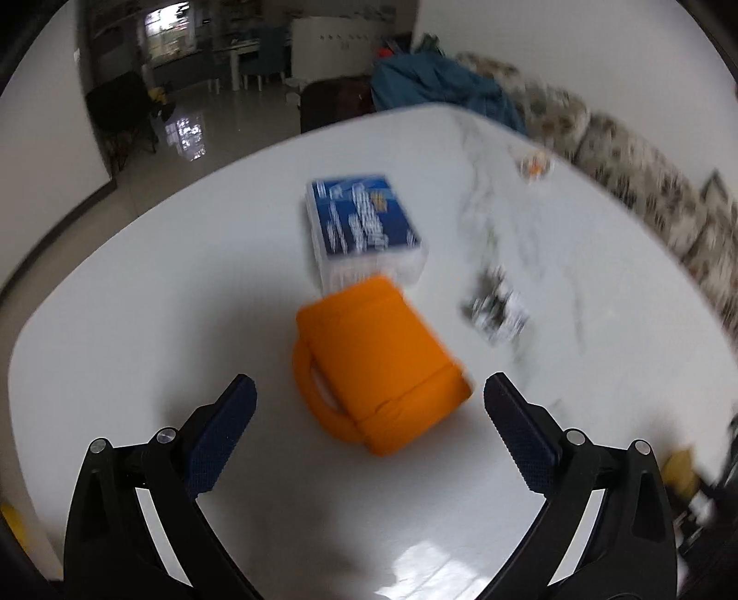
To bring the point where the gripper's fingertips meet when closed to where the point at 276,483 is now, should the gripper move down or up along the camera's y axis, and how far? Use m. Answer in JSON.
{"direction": "down", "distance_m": 0.046}

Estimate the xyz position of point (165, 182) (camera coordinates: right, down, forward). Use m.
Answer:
(-1.375, -0.794, 1.446)

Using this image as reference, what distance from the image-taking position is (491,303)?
166mm

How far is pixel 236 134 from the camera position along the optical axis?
1.861 meters

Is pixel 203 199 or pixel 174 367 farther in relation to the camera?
pixel 203 199

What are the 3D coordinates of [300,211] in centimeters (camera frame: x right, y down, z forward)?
(-5.0, -6.5, 19.9)

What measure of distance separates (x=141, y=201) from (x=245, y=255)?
190.8cm

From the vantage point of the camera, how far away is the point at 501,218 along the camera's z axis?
0.735 ft

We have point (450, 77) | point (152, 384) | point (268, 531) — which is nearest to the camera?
point (268, 531)

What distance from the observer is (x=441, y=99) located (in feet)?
2.863

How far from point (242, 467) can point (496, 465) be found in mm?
120

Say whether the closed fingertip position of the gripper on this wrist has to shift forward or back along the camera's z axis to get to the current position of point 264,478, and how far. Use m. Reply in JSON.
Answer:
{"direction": "back", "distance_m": 0.028}

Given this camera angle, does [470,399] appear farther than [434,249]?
No

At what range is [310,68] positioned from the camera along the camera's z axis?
199.1 centimetres

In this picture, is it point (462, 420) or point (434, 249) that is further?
point (434, 249)

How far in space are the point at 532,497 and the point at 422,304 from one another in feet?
0.415

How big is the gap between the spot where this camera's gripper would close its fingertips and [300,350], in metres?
0.034

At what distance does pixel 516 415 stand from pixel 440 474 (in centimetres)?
5.5

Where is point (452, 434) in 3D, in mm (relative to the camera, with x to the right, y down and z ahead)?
(40, 64, 122)

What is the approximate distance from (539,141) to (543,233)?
1.195m

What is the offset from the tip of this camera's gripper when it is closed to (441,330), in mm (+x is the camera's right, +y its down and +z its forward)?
(40, -18, 22)

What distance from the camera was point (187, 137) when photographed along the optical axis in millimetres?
1852

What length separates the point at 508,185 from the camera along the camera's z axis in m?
0.265

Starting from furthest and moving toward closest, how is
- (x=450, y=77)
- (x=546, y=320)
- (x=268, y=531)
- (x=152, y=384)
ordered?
1. (x=450, y=77)
2. (x=546, y=320)
3. (x=152, y=384)
4. (x=268, y=531)

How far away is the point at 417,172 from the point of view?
24.9cm

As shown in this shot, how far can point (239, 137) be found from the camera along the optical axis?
5.976ft

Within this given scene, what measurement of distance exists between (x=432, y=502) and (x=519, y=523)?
0.051 meters
